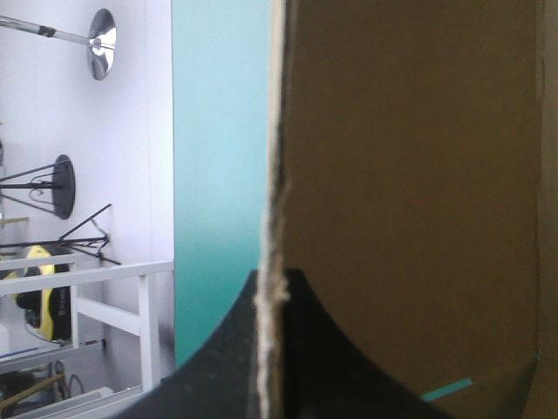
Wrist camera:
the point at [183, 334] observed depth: 565 millimeters
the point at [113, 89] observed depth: 2664 millimeters
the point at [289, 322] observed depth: 89 millimeters
